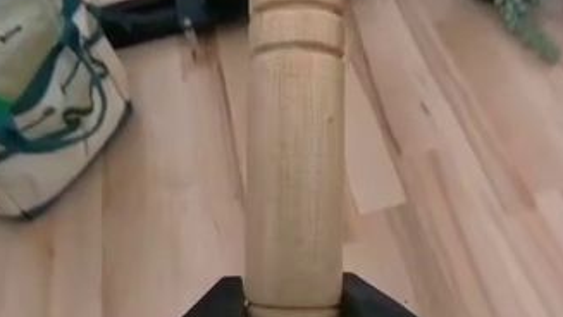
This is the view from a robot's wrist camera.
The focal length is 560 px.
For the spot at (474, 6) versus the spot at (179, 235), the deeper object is the spot at (474, 6).
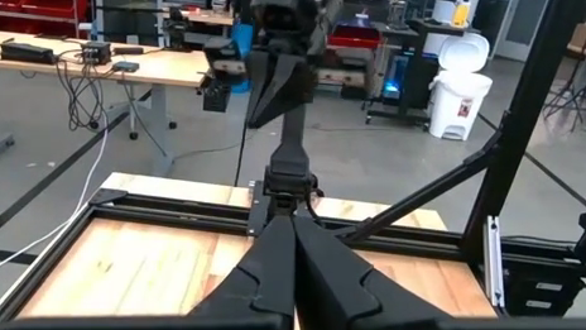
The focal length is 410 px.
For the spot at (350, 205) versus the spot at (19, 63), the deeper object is the spot at (19, 63).
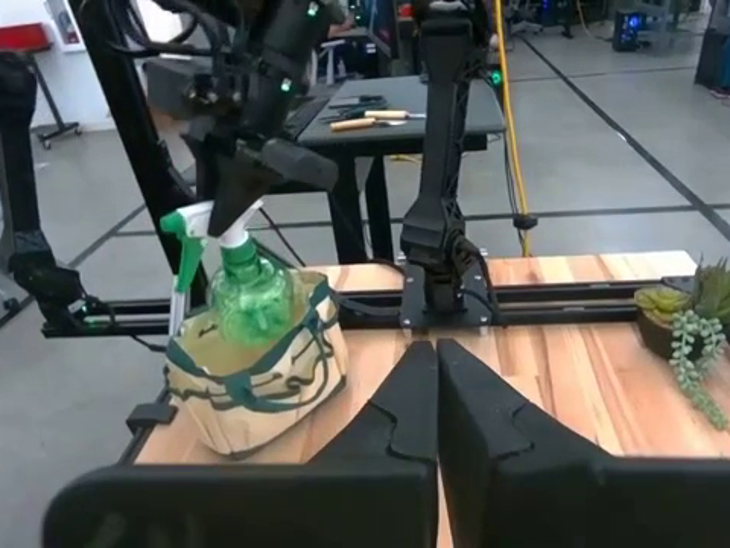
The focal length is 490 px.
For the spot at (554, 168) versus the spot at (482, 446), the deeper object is the spot at (554, 168).
